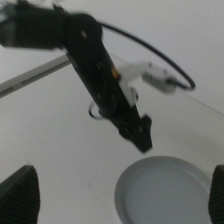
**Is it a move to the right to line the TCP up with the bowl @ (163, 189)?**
yes

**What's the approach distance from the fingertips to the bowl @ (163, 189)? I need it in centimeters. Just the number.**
34.7

